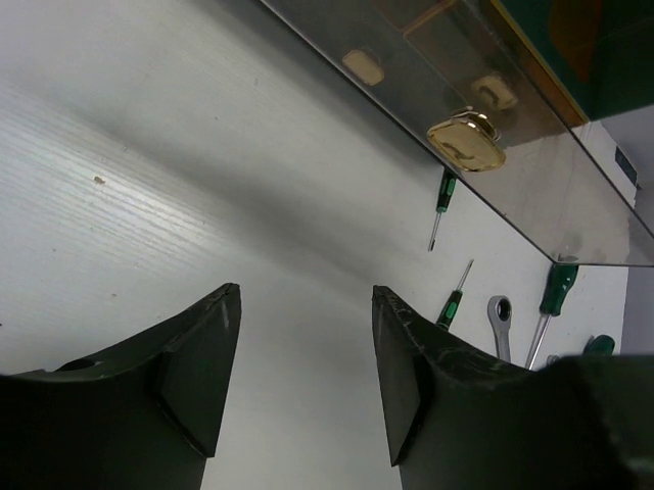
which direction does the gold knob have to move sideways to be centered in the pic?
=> left
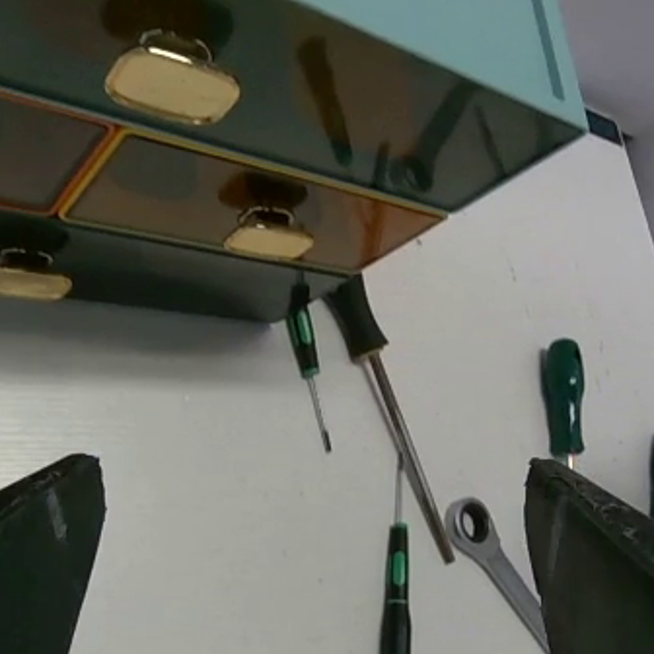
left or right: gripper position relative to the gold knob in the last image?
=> right
